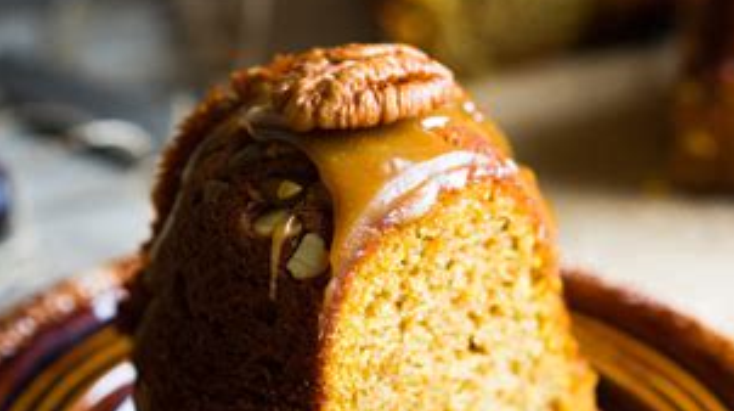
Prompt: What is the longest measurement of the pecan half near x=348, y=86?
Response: 3.6 cm

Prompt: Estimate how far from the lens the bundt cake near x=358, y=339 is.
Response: 47.3 cm

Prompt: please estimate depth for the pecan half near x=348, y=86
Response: 47.3 cm

